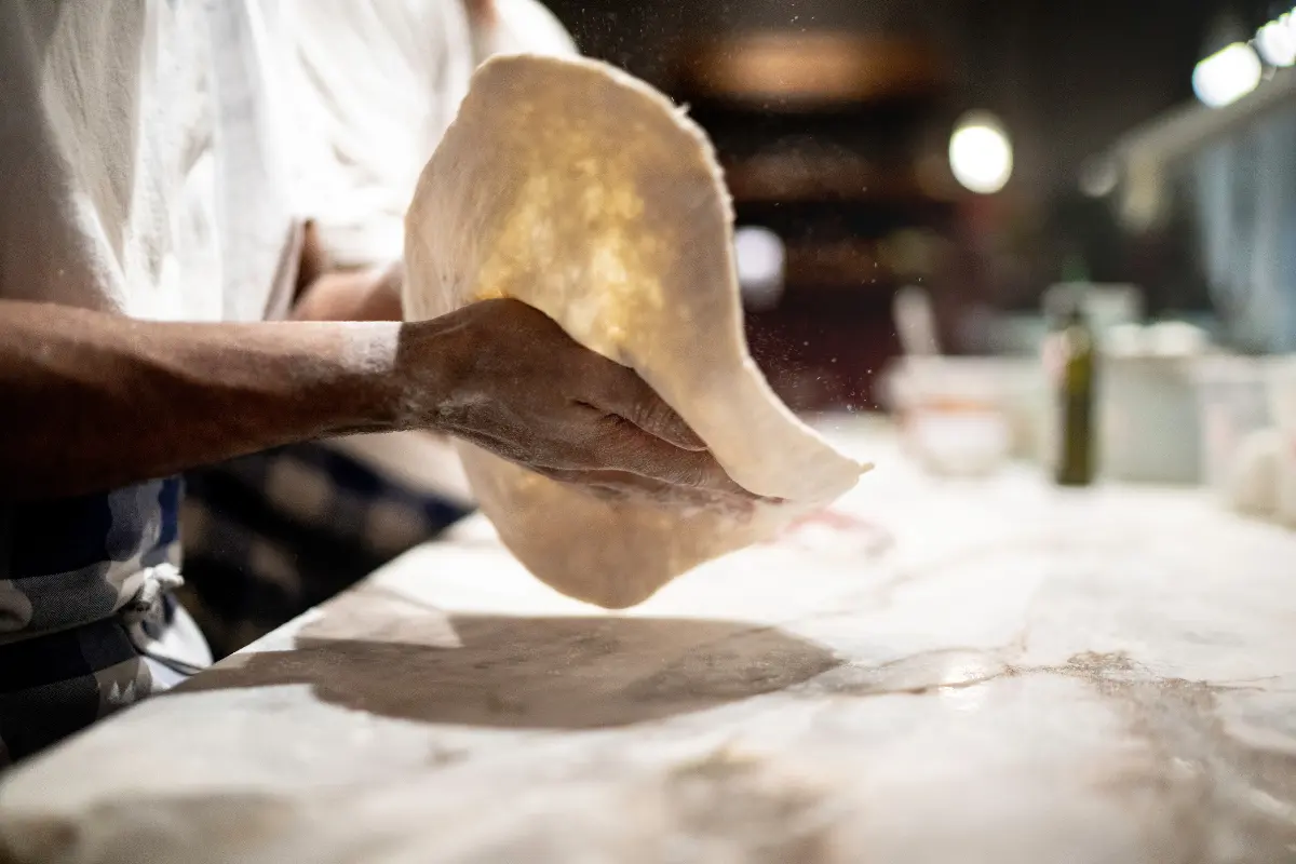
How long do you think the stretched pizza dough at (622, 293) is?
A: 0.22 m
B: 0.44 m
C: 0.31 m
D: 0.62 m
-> C
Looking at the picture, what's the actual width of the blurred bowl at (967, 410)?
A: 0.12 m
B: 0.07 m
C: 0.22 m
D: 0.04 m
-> C
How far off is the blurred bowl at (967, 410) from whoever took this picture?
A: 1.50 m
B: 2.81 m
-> A
